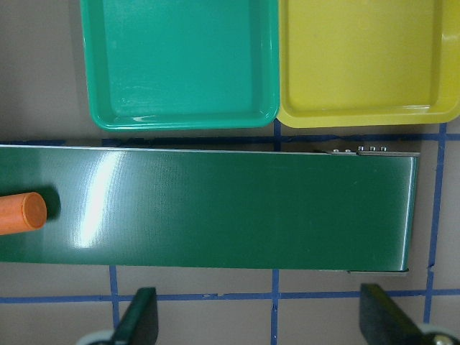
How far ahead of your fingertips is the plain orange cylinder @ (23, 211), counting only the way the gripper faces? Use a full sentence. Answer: The forward distance from the fingertips along the tool axis to the plain orange cylinder @ (23, 211) is 22.5 cm.
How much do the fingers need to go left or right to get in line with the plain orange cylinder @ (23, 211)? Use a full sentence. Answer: The arm's lateral step to align the jaws with the plain orange cylinder @ (23, 211) is 25.4 cm left.
